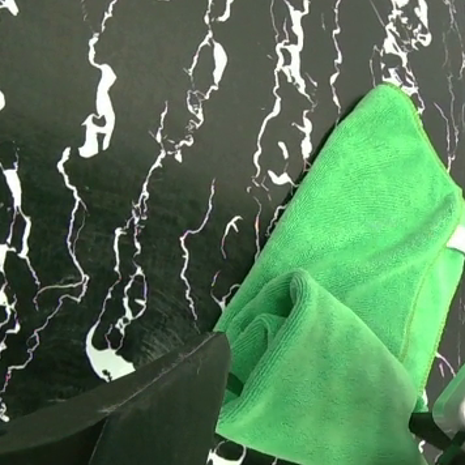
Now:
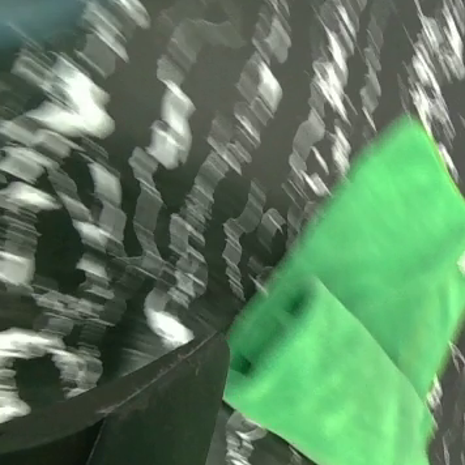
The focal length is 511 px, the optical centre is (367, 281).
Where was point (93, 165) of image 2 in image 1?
[7, 171]
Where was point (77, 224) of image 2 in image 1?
out of view
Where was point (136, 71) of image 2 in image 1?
[55, 48]
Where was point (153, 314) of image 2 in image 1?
[97, 353]
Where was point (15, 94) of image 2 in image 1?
out of view
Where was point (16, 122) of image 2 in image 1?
out of view
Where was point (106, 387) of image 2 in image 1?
on the gripper
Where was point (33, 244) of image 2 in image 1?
out of view
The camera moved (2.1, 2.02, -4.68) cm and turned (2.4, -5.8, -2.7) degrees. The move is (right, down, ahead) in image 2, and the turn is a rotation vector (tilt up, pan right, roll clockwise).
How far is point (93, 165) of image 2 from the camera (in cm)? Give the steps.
Same point in image 1: (7, 171)
Lens distortion: too large to triangulate
Depth ≈ 29.1 cm
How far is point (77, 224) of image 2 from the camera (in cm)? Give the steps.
Same point in image 1: out of view, so can't triangulate
Depth ≈ 28.2 cm
